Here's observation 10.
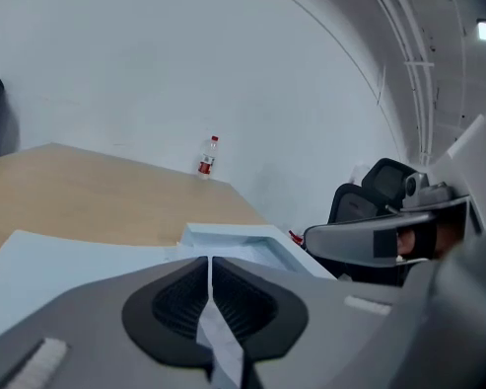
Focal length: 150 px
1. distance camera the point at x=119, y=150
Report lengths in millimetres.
541 mm
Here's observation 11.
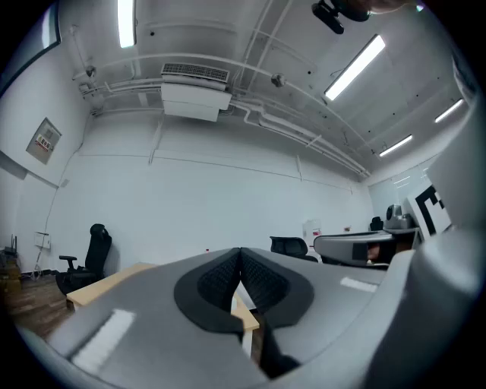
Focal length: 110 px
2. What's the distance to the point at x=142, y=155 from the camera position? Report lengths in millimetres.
1292 mm
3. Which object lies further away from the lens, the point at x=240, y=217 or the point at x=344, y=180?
the point at x=344, y=180
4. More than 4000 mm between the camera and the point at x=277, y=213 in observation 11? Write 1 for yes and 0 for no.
0
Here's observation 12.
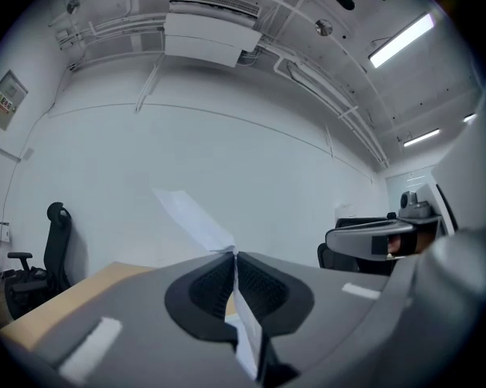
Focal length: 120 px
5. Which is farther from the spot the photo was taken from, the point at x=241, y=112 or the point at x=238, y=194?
the point at x=241, y=112
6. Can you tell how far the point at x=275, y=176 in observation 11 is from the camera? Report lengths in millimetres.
1998 mm
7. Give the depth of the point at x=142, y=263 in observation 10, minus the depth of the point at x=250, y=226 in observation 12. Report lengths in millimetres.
-791 mm
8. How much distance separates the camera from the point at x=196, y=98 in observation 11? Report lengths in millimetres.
1273 mm
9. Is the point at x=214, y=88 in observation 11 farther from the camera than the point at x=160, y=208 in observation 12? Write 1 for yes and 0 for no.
1
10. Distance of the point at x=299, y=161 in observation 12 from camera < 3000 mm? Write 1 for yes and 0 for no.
1
